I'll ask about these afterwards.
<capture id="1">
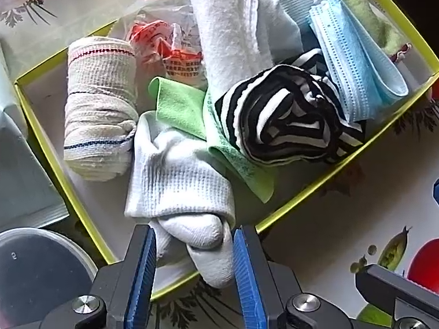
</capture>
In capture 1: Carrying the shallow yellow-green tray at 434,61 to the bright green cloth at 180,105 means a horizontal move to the left in the frame.
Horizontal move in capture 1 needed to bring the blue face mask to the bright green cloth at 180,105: left.
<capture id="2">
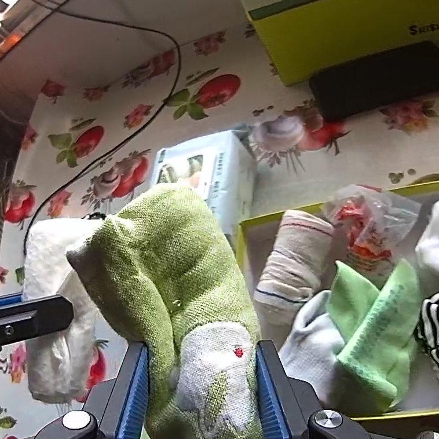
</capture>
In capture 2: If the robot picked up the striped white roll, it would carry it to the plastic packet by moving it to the right in the frame.
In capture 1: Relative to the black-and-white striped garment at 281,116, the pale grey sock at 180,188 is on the left in the image.
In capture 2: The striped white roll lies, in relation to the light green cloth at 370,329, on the left side of it in the image.
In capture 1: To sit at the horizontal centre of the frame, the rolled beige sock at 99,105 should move right.
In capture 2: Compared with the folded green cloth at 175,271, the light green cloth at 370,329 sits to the right in the photo.
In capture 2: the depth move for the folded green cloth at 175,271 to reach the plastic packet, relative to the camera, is farther
